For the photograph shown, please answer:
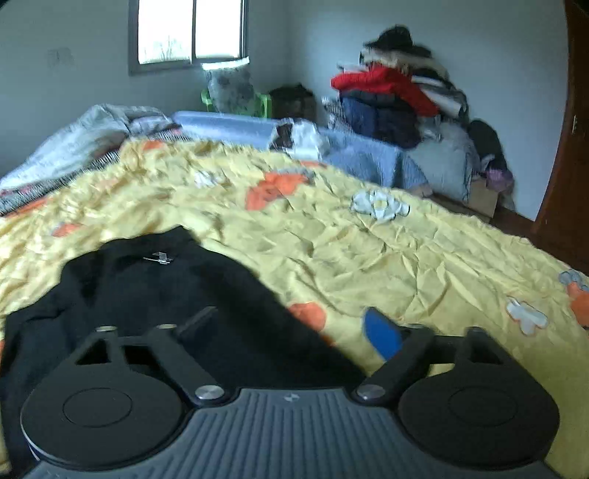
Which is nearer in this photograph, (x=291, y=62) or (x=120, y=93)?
(x=120, y=93)

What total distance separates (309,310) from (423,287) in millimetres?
129

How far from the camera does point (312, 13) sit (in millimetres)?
2019

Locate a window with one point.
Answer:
[187,31]

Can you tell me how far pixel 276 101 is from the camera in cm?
232.7

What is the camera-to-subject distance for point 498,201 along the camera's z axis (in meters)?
1.582

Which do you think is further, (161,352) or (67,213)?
(67,213)

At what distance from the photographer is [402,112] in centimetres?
141.1

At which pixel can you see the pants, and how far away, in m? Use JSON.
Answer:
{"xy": [154, 294], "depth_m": 0.226}

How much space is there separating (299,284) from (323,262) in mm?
48

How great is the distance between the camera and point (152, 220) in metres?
0.376

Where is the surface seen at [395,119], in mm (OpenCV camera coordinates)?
(609, -754, 1418)

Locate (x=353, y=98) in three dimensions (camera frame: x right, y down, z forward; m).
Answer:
(0.384, -0.937, 1.520)

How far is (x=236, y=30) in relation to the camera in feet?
6.516

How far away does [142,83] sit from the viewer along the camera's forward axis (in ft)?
5.343

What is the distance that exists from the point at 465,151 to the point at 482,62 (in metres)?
0.863

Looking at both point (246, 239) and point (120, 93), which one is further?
point (120, 93)

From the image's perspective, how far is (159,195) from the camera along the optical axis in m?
0.444

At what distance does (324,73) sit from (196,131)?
186.8cm
